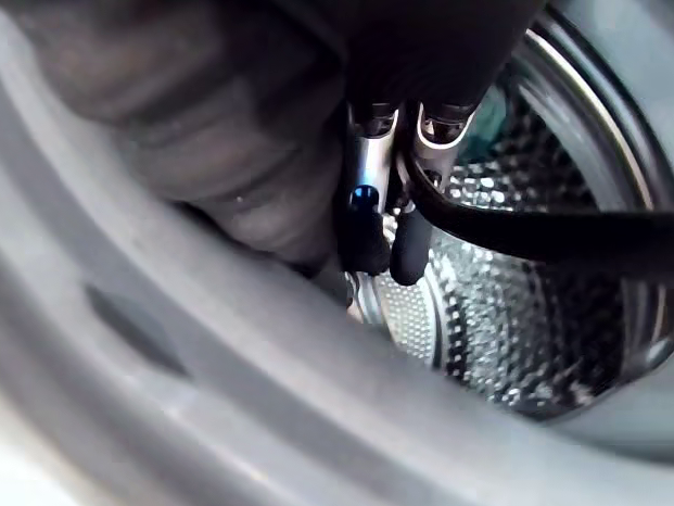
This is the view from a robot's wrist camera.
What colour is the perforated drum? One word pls Silver
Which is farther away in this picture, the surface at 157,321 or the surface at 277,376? The surface at 277,376
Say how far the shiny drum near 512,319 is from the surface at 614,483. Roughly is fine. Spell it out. Three hundred four millimetres
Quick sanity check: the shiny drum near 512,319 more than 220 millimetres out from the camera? Yep
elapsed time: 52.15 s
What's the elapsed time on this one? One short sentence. The elapsed time is 52.15 s.
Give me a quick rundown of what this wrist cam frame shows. A gripper with dark-tipped fingers is at the opening of a washer-style machine with a shiny perforated metal drum, with dark fabric bunched up beside it.
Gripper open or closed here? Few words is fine Closed, or nearly closed
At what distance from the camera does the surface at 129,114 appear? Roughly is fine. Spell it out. One hundred fourteen millimetres
